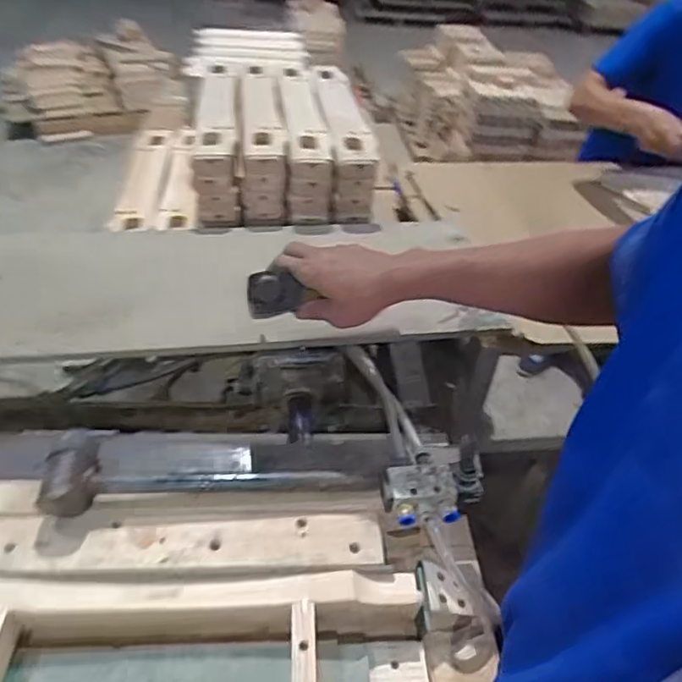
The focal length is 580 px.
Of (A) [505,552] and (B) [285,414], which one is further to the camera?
(A) [505,552]

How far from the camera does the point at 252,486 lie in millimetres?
590

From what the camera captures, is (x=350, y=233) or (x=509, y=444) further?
(x=509, y=444)

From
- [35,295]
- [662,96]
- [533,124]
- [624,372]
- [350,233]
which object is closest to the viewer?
[624,372]

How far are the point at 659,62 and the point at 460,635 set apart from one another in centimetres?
129.2

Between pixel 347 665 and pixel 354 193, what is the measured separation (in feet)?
2.179

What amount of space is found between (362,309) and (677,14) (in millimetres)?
1174

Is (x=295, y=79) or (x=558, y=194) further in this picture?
(x=558, y=194)

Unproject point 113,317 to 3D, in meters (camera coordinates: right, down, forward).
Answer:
(-0.304, -0.031, 0.775)

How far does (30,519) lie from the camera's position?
0.576 m

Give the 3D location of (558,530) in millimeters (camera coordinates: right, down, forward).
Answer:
(140, 122, 373)

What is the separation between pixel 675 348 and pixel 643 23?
4.198ft

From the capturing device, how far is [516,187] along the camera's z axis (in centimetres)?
139.1

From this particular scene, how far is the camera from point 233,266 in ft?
2.796

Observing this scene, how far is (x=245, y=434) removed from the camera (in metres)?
0.768

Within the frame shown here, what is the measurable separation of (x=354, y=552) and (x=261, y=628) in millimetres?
119

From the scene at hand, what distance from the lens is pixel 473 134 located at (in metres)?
2.188

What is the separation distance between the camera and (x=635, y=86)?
1300 mm

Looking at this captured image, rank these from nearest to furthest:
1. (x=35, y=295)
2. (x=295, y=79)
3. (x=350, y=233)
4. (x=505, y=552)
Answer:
1. (x=35, y=295)
2. (x=350, y=233)
3. (x=295, y=79)
4. (x=505, y=552)

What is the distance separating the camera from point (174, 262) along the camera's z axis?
82.7 cm

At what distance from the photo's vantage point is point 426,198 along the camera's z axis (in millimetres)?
1252

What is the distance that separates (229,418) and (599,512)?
20.43 inches

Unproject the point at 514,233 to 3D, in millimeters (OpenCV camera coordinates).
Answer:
(424, -262, 1419)
